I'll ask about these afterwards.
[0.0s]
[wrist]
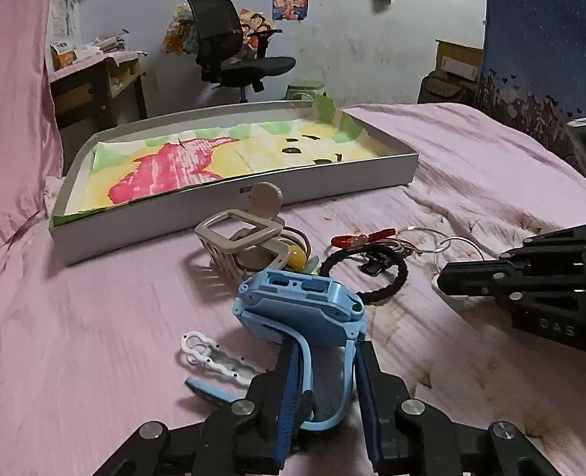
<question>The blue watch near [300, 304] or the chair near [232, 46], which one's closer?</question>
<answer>The blue watch.</answer>
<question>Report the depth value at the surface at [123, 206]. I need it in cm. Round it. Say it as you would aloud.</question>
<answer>Nineteen centimetres.</answer>
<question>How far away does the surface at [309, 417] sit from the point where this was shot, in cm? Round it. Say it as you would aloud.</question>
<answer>Ten centimetres.</answer>
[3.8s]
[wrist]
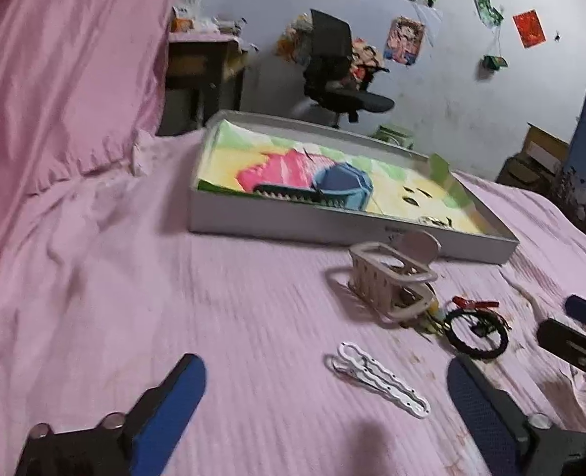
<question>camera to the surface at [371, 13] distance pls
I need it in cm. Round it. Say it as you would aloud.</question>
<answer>One hundred sixty-four centimetres.</answer>
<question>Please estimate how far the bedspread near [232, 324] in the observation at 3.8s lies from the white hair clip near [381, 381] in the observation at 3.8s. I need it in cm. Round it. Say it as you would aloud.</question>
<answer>Eight centimetres.</answer>
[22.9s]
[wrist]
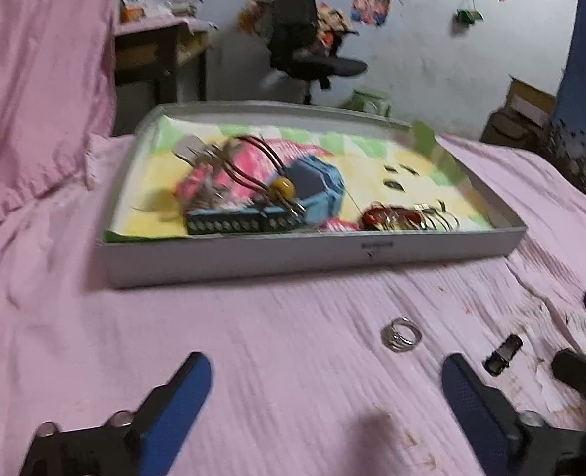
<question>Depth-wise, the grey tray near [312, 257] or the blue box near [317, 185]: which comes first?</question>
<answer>The grey tray.</answer>
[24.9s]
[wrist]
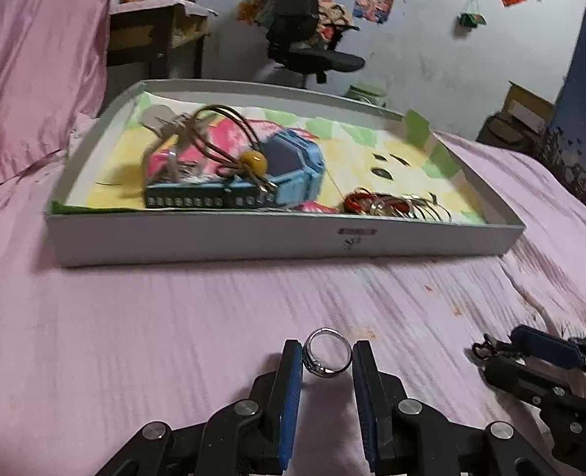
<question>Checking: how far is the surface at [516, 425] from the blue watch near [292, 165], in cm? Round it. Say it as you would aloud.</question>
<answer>Twenty centimetres.</answer>
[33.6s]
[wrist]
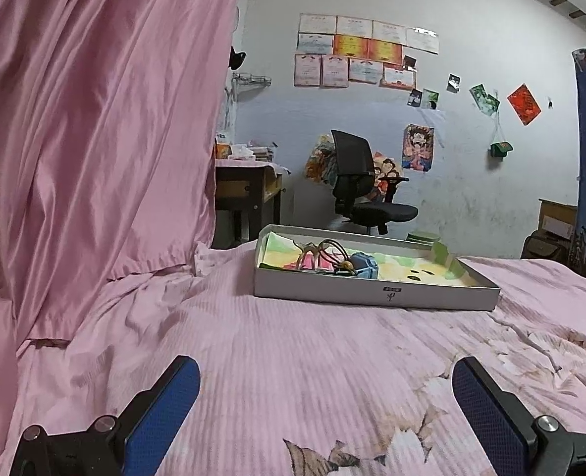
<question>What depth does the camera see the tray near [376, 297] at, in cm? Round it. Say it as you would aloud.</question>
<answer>Thirty-five centimetres.</answer>
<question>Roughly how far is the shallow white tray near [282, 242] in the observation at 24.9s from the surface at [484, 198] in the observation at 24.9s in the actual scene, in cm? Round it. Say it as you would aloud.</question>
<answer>Twenty-three centimetres.</answer>
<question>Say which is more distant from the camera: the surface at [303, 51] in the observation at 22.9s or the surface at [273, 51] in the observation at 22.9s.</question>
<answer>The surface at [303, 51] in the observation at 22.9s.</answer>
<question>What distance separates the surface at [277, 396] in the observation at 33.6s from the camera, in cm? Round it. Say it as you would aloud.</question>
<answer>Seventeen centimetres.</answer>
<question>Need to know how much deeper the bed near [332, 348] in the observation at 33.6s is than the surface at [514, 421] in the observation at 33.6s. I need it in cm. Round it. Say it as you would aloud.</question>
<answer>Nineteen centimetres.</answer>
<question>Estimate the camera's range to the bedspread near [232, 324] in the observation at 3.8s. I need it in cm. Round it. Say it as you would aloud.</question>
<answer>Sixteen centimetres.</answer>
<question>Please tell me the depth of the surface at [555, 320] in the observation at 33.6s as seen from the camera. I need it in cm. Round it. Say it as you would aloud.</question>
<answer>Thirty-two centimetres.</answer>
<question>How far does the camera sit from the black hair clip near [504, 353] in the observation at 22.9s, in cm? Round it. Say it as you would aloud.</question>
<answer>Fifteen centimetres.</answer>
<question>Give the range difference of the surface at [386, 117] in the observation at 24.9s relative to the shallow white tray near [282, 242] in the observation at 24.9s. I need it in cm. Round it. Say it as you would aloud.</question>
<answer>Twenty-three centimetres.</answer>
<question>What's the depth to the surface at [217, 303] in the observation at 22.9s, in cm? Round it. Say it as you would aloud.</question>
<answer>Sixteen centimetres.</answer>
